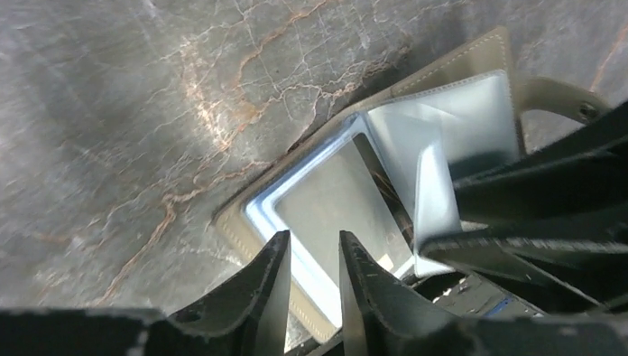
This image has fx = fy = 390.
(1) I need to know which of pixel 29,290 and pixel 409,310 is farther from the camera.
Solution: I think pixel 29,290.
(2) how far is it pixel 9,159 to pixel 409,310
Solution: roughly 5.0in
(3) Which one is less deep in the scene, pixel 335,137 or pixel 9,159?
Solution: Pixel 9,159 sits closer.
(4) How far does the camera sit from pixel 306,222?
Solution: That's 7.4in.
